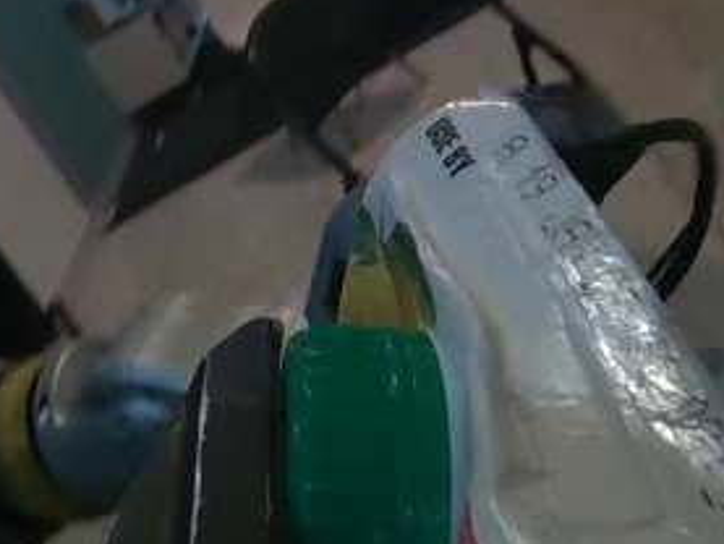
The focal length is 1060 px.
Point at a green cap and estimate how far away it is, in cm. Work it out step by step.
Pixel: (369, 472)
Opposite edges: (288, 502), (450, 496)
Apparent size = sqrt((450 - 288)^2 + (502 - 496)^2) = 162 px
Actual size: about 1.2 cm
Distance = focal length * actual size / apparent size = 1060 * 1.2 / 162 = 7.9 cm
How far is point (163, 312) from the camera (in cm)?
37.5
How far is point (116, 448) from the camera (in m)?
0.354
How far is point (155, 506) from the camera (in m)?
0.077
